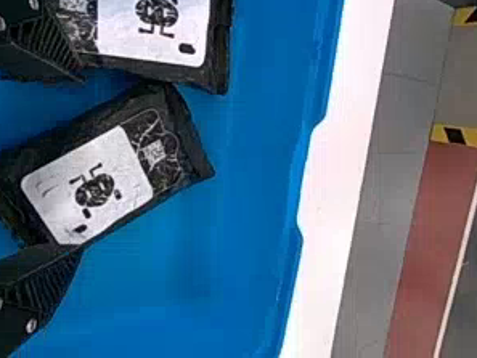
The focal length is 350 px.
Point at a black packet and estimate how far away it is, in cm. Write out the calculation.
Location: (65, 187)
Endpoints: (67, 125), (113, 228)
Span in the image = √((113 - 67)² + (228 - 125)²) = 113 px
Physical span ≈ 7.0 cm
Depth = focal length × physical span / span in the image = 350 × 7.0 / 113 = 21.7 cm
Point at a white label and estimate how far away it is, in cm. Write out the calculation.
Location: (92, 187)
Endpoints: (41, 217), (139, 162)
Span in the image = √((139 - 41)² + (217 - 162)²) = 112 px
Physical span ≈ 6.5 cm
Depth = focal length × physical span / span in the image = 350 × 6.5 / 112 = 20.3 cm
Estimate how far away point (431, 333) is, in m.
2.718
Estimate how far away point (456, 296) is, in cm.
287.2
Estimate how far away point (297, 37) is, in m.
0.243
